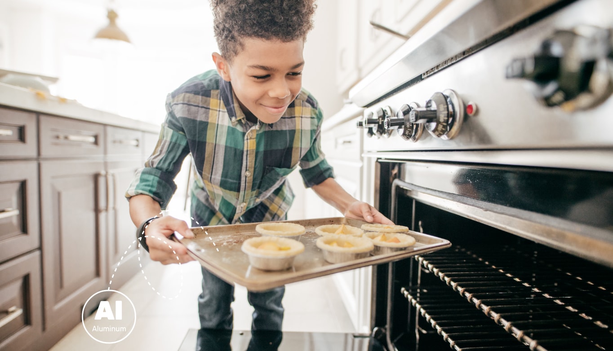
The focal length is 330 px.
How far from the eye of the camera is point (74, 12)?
4.32m

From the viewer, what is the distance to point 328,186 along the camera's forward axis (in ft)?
3.37

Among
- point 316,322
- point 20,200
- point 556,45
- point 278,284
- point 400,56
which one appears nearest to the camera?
point 556,45

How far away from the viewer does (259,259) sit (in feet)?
1.73

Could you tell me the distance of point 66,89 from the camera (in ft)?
13.3

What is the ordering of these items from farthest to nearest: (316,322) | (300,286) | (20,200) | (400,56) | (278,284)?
(300,286), (316,322), (20,200), (400,56), (278,284)

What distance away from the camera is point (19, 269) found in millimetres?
1057

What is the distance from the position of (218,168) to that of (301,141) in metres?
0.26

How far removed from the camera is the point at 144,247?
66cm

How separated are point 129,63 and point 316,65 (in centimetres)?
255

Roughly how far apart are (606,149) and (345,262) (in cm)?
35

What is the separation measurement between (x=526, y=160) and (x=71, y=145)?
1.54 metres

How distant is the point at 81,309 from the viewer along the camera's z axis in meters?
1.41

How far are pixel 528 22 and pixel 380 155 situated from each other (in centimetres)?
52

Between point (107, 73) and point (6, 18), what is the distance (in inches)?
54.9

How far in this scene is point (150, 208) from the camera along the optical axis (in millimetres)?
760

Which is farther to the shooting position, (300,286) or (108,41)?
(108,41)

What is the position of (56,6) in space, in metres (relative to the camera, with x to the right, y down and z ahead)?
(-3.22, -2.17, 4.22)

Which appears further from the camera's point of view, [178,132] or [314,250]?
[178,132]

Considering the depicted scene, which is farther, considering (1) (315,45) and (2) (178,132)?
(1) (315,45)

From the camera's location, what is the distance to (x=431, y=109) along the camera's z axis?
0.52m

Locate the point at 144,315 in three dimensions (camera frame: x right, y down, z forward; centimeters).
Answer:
(-73, 63, 148)

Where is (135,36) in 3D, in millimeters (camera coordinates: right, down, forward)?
(-2149, -1758, 4133)
